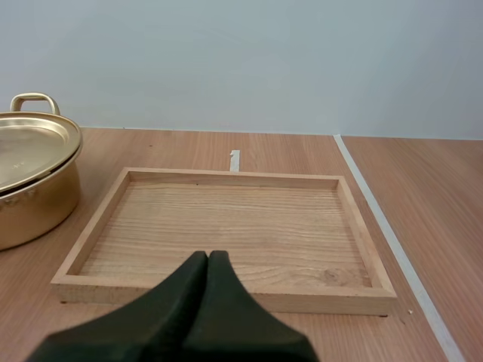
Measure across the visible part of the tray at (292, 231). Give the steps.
Physical size ≈ 25.8 cm
Edges: (80, 234), (375, 246)
Size in the image = √((375 − 80)² + (246 − 234)²) = 295 px
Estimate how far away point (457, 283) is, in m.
0.25
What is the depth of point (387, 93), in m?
0.43
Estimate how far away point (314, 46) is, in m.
0.40
